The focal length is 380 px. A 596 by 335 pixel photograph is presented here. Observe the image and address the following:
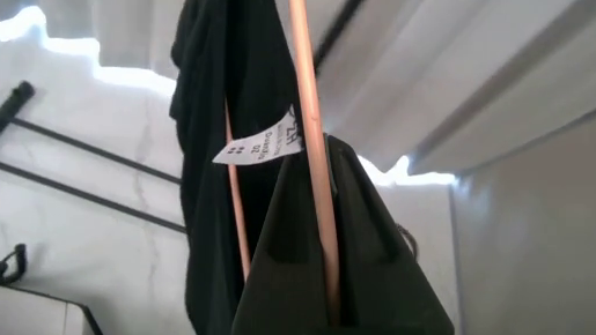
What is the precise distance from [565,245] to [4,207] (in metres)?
1.59

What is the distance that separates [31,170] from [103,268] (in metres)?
0.35

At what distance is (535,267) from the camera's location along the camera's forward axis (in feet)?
3.92

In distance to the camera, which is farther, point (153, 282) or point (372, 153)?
point (372, 153)

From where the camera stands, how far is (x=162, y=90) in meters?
1.26

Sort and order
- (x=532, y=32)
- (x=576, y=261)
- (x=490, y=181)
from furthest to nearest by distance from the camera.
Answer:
(x=490, y=181) > (x=576, y=261) > (x=532, y=32)

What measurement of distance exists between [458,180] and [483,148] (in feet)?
1.05

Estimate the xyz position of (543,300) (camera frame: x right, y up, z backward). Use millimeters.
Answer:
(732, -399, -1142)

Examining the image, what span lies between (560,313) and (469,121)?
1.985 feet

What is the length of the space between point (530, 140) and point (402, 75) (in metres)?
0.62

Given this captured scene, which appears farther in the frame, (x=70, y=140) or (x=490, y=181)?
(x=490, y=181)

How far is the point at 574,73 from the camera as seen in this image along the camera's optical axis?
102.2 cm

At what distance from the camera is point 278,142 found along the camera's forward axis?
0.441 feet

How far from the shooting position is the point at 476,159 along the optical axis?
1429 millimetres

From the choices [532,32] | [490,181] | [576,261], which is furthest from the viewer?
[490,181]

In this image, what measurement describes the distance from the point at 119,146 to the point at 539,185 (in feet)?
4.53

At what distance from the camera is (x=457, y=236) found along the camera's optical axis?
4.980 ft

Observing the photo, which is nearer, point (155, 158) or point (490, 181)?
point (155, 158)

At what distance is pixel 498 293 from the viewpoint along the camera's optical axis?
1.28m

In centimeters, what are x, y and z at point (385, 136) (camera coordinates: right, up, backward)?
(28.8, 10.1, -124.3)

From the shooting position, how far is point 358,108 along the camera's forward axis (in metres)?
1.15

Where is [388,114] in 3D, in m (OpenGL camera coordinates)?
(0.277, 0.163, -1.165)

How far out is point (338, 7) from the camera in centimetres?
91.7
